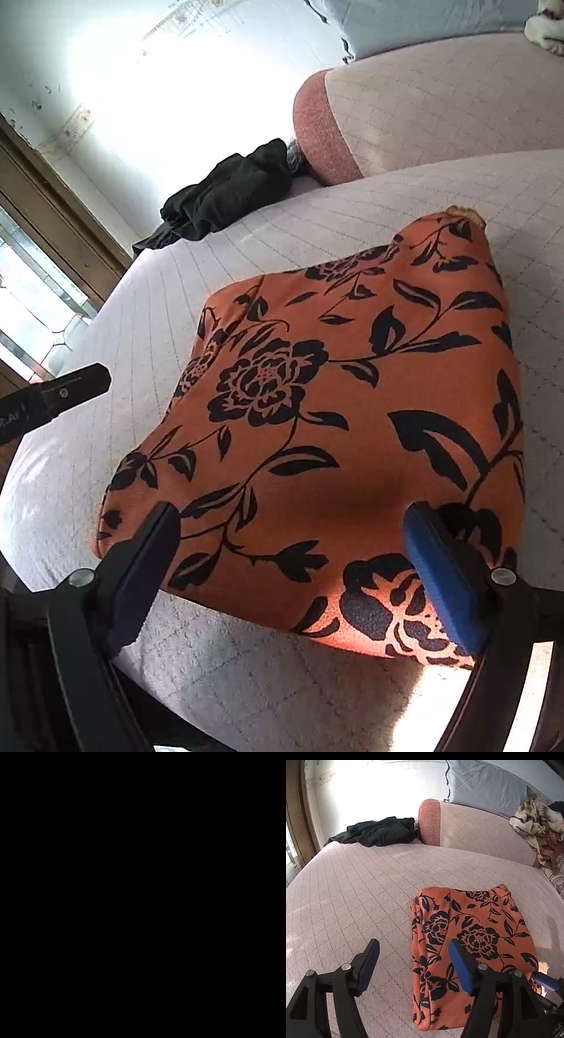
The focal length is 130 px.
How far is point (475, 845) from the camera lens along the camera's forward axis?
574 millimetres

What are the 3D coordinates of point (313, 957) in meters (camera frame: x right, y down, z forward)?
(-0.216, 0.113, 0.168)

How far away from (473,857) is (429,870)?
0.797 ft

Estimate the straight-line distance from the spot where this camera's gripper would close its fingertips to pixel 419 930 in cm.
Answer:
9.4

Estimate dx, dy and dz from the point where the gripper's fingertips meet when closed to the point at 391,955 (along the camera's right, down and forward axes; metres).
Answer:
(-0.045, 0.054, 0.078)

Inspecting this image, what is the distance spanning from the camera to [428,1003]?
11.8 cm

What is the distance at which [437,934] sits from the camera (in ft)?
0.65

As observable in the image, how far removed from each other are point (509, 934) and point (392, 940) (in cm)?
22.3

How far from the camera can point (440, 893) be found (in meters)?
0.25

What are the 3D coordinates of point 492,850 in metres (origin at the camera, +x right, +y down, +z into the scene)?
(0.347, -0.252, 0.580)

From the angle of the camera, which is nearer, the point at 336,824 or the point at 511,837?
the point at 511,837

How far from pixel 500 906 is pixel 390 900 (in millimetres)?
248

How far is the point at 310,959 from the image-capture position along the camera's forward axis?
0.538 feet

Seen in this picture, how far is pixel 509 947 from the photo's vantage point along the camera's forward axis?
7.23 inches

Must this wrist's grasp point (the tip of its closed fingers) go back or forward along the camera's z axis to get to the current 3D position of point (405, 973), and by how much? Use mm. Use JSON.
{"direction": "forward", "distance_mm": 58}

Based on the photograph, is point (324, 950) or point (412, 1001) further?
point (324, 950)

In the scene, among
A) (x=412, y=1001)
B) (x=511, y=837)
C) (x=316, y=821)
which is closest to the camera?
(x=412, y=1001)

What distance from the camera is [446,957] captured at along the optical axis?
168 millimetres

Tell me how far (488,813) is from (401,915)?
68.7 cm

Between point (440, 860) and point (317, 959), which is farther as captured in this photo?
point (440, 860)

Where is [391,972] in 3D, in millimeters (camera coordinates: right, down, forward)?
(-53, 118, 184)

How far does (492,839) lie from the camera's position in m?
0.55

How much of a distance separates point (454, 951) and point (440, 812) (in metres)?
0.62

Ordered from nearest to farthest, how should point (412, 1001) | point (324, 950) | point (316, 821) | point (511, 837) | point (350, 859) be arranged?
point (412, 1001) → point (324, 950) → point (350, 859) → point (511, 837) → point (316, 821)

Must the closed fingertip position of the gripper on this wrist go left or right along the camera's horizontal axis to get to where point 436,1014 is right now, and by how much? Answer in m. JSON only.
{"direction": "right", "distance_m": 0.029}

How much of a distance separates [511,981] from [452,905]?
189 mm

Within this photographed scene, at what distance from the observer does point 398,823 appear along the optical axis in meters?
0.50
